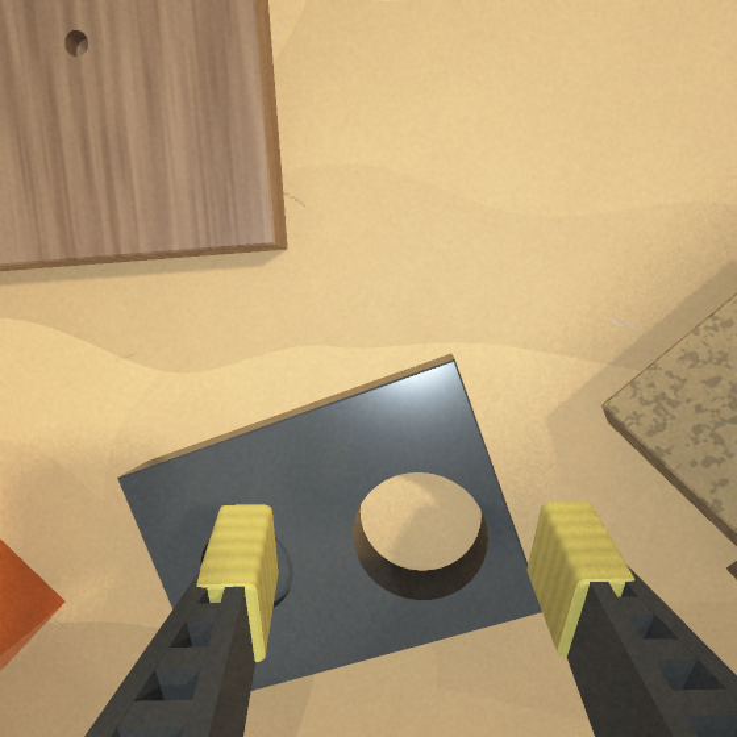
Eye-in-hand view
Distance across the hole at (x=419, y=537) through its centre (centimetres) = 3.2
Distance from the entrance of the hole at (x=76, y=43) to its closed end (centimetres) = 0.4
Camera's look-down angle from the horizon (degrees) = 81
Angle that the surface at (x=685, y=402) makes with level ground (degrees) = 35
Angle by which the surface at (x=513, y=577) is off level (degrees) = 0
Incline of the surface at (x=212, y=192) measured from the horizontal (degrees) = 0
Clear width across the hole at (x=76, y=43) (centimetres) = 0.6
